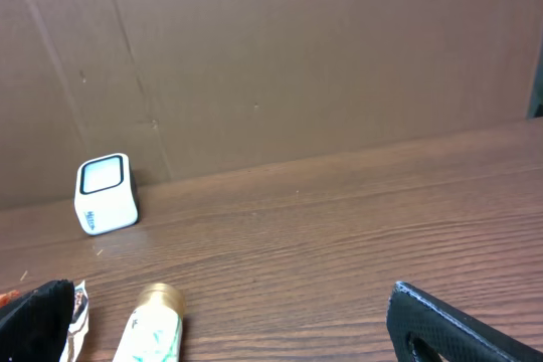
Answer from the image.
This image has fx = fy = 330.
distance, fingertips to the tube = 20.4 centimeters
